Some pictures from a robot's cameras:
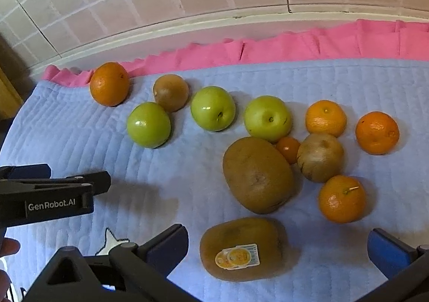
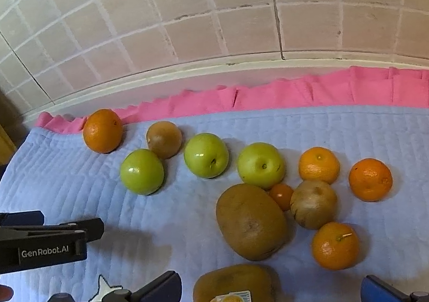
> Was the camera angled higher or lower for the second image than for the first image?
Higher.
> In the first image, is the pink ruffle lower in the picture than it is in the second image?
No.
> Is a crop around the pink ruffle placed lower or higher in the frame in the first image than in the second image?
Higher.
